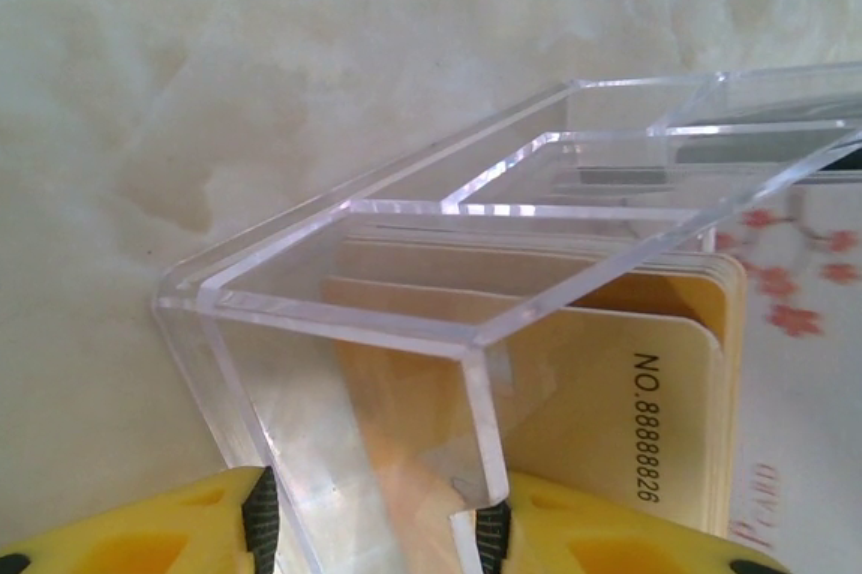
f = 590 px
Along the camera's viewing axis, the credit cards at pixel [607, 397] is 7 cm out.
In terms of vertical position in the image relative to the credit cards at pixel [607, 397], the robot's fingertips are further down.
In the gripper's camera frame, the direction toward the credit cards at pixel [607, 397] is up.
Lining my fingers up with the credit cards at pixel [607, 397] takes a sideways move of 3 cm to the right.
